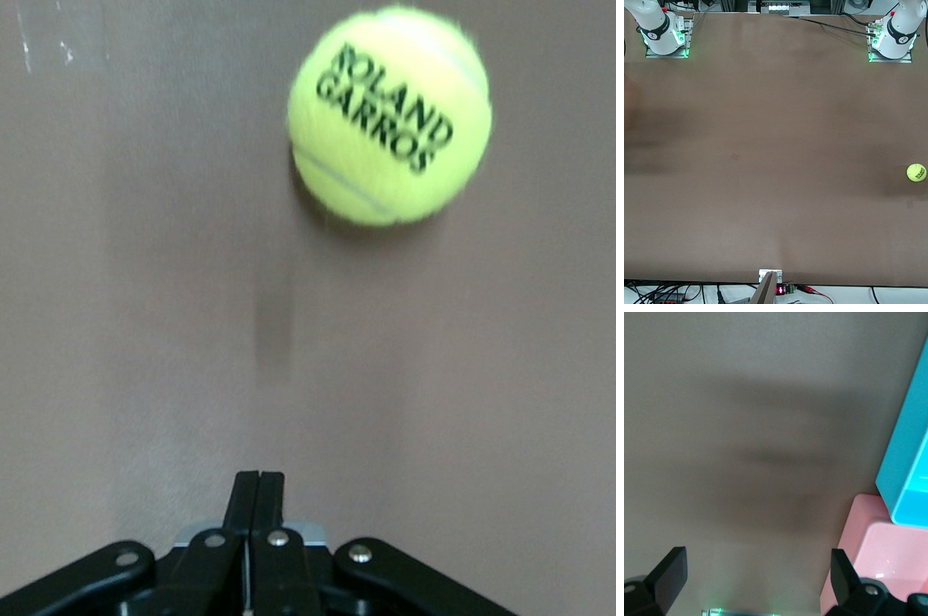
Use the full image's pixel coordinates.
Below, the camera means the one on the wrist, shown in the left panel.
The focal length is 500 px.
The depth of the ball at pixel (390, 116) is 14.6 cm.
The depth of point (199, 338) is 20.6 cm.
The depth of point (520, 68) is 20.8 cm.
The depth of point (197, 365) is 20.8 cm.
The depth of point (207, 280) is 20.2 cm.
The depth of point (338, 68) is 14.9 cm.
